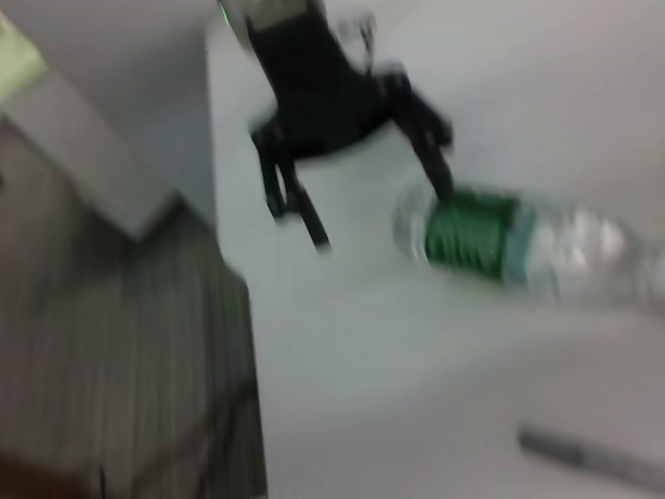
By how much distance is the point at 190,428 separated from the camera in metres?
1.48

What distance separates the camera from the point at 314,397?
1.399ft

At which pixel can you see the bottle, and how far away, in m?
(520, 243), 0.371 m

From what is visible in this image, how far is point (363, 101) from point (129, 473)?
1.36 m

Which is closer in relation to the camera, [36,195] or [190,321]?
[190,321]

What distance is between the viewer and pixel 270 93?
665mm

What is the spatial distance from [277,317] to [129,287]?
4.925 feet

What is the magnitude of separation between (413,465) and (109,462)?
1.35 meters

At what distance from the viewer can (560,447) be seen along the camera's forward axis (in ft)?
1.12

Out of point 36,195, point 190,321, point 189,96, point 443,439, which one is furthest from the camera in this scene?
point 36,195

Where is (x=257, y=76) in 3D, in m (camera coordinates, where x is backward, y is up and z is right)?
(-0.695, 0.192, -0.090)

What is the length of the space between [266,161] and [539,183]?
200mm

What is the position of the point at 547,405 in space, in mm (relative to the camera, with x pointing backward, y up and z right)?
(-362, -88, 118)

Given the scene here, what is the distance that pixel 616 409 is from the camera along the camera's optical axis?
1.135ft

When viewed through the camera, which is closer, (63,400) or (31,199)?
(63,400)

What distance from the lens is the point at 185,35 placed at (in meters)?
0.83

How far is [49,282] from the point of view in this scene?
204.1cm

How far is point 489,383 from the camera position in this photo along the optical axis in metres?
0.38
